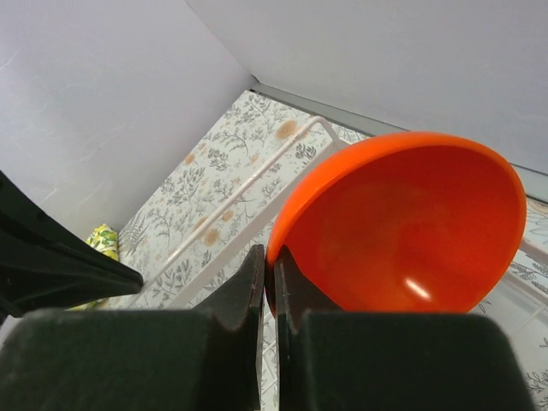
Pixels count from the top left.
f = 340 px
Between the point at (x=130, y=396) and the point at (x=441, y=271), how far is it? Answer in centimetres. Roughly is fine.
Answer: 17 cm
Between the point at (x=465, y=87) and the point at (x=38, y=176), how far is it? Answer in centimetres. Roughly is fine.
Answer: 73 cm
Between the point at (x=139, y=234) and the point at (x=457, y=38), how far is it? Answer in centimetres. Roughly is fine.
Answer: 60 cm
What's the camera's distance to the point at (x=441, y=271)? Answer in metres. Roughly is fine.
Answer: 0.17 m
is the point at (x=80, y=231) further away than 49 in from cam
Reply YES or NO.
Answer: NO
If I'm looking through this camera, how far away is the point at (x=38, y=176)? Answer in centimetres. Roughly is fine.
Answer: 65 cm
